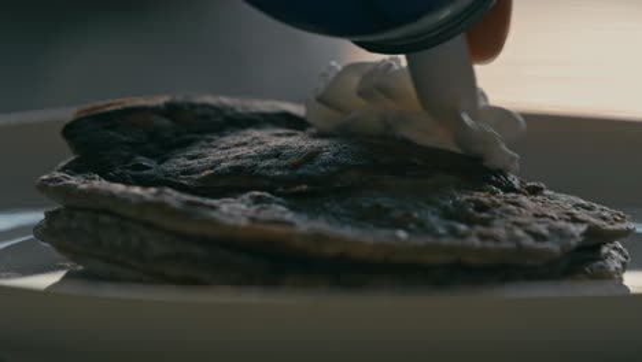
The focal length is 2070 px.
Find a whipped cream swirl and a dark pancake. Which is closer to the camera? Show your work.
Whipped cream swirl: at (405, 114), depth ≈ 47.2 cm
Dark pancake: at (305, 202), depth ≈ 42.7 cm
Comparison: 42.7 < 47.2
Closer: dark pancake
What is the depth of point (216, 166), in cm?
45.3
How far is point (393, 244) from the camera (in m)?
0.405
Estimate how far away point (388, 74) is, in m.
0.474
